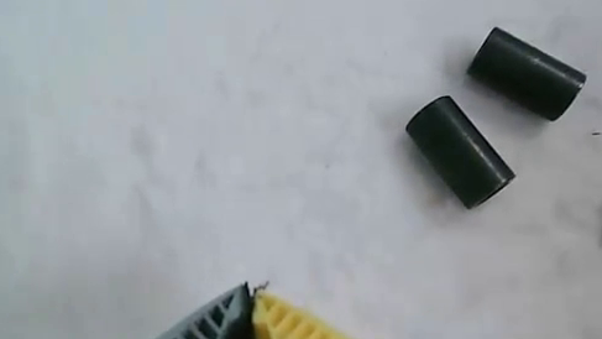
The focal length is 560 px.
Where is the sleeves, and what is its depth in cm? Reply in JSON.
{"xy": [459, 151], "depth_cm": 18.1}
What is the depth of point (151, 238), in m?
0.185
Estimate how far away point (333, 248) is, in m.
0.179
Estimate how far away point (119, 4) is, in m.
0.213
